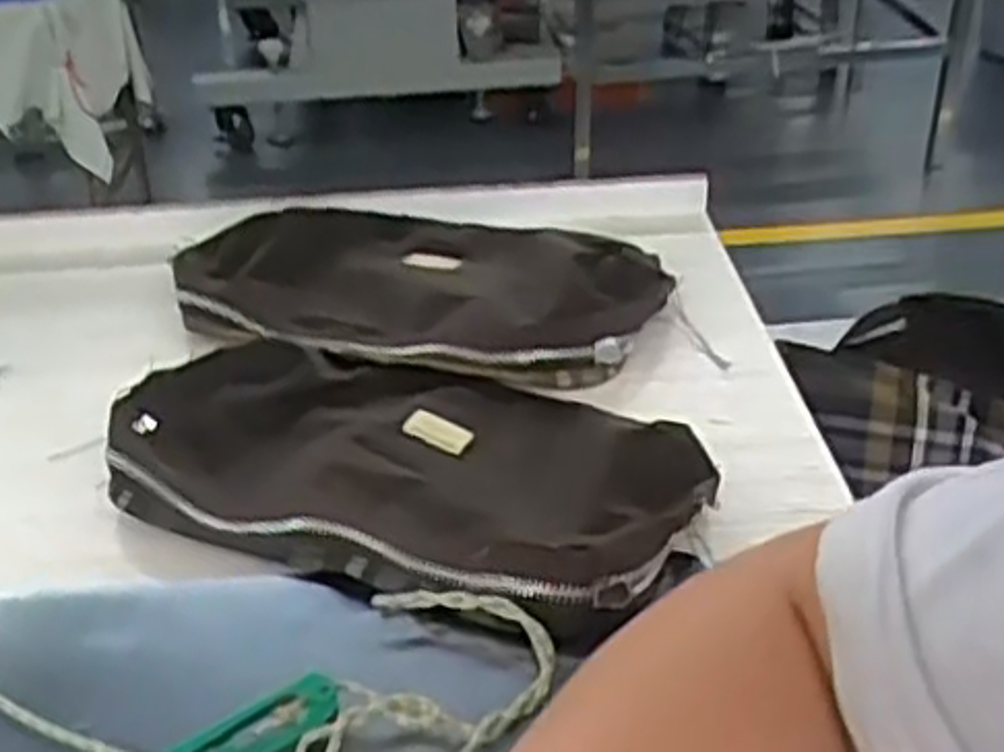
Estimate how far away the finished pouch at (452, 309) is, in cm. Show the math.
Endpoints: (172, 257), (651, 318)
Actual size ~ 25.7 cm
Size in the image = sqrt((651 - 172)**2 + (318 - 257)**2) = 483 px
Focal length ~ 1260 px
Distance = focal length * actual size / size in the image = 1260 * 25.7 / 483 = 67.0 cm
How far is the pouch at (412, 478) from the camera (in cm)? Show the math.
Endpoints: (108, 420), (674, 547)
Actual size ~ 24.4 cm
Size in the image = sqrt((674 - 108)**2 + (547 - 420)**2) = 580 px
Distance = focal length * actual size / size in the image = 1260 * 24.4 / 580 = 53.0 cm
